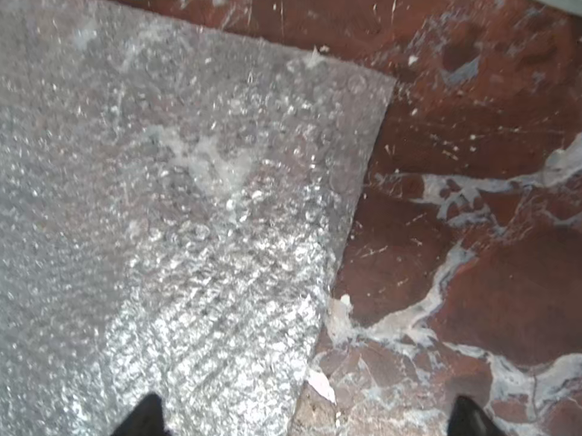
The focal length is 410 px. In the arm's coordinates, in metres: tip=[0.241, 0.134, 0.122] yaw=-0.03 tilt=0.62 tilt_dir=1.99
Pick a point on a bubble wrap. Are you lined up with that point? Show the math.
Bubble wrap: pixel (96, 191)
Spot straight below the gripper: (371, 309)
Gap right in the picture ≈ -0.171 m
Gap up in the picture ≈ 0.056 m
Picture right, in the arm's axes = (cos(yaw), sin(yaw)) = (cos(-0.03), sin(-0.03)) = (1.000, -0.030)
Picture up, in the arm's axes = (-sin(yaw), cos(yaw)) = (0.030, 1.000)
Move = gap right × picture right + gap up × picture up = -0.171 × (1.000, -0.030) + 0.056 × (0.030, 1.000) = (-0.169, 0.061) m
New position = tip + move = (0.241, 0.134) + (-0.169, 0.061) = (0.072, 0.195) m
Length of the move = √((-0.169)² + 0.061²) = 0.180 m
Lined up (within 0.02 m)? 0.180 ≥ 0.02, so no
